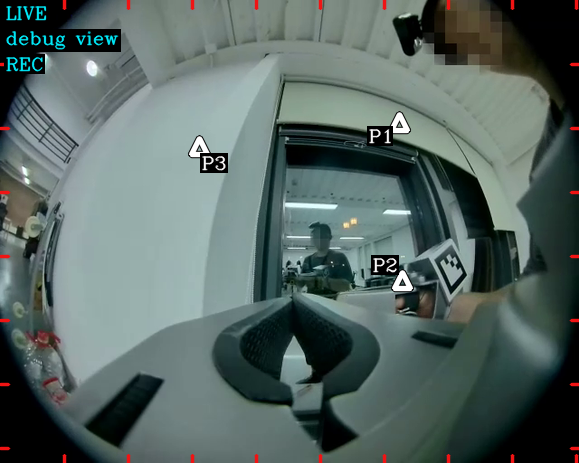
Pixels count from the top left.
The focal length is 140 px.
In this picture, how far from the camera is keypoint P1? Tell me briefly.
0.576 metres, roughly.

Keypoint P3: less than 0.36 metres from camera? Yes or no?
yes

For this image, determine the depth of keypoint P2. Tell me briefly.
Approximately 0.164 metres.

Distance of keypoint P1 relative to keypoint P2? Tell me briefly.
Best guess: 1.002 metres.

